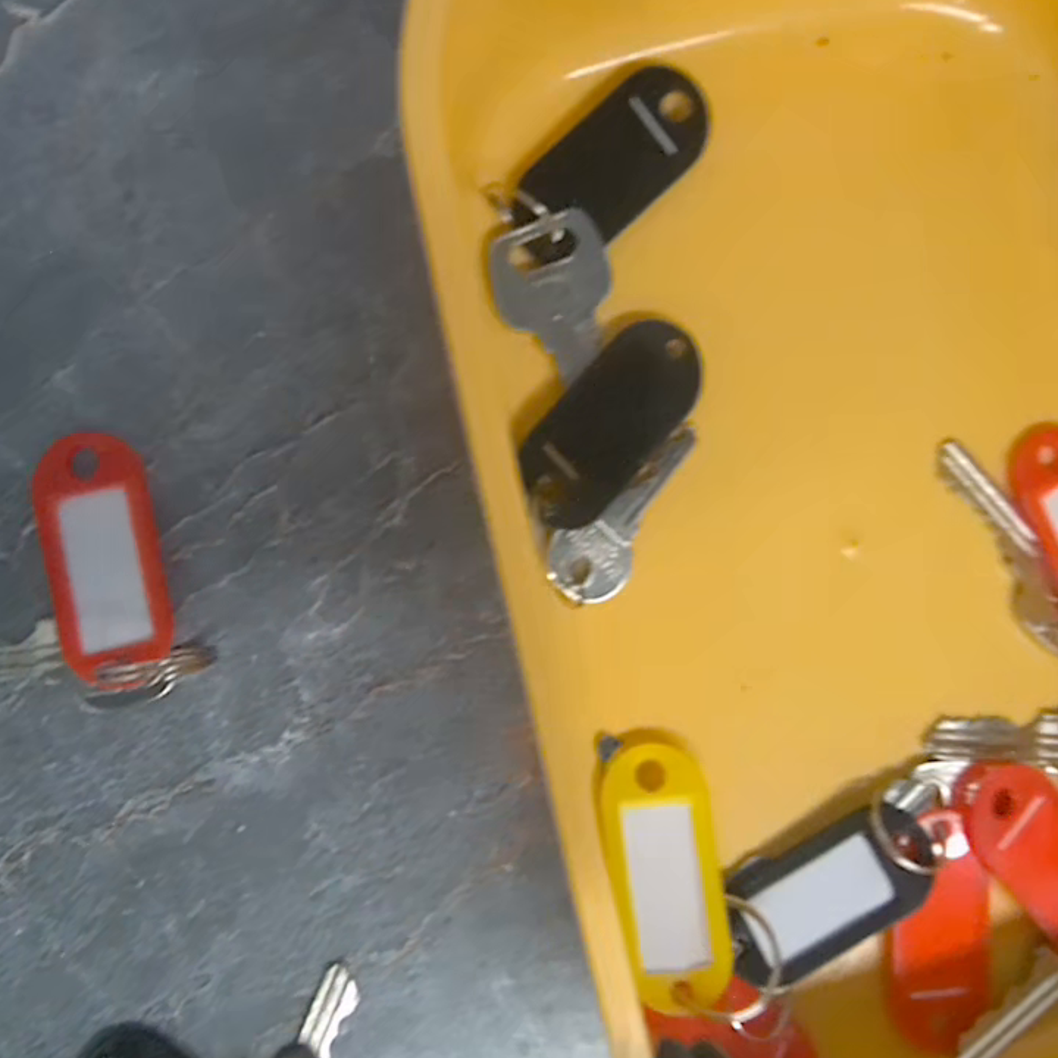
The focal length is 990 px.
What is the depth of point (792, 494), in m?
0.214
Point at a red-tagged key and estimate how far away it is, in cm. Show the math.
Location: (93, 512)
Opposite edges: (77, 433), (125, 673)
Size in the image = √((125 - 77)² + (673 - 433)²) = 245 px
True size ≈ 4.7 cm
Depth = focal length × true size / size in the image = 990 × 4.7 / 245 = 19.0 cm
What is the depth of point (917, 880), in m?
0.207
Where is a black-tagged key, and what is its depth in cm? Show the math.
Location: (622, 409)
Opposite edges: (568, 388), (650, 459)
Size in the image = √((650 - 568)² + (459 - 388)²) = 108 px
True size ≈ 2.2 cm
Depth = focal length × true size / size in the image = 990 × 2.2 / 108 = 20.2 cm
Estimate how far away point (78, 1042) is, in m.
0.199
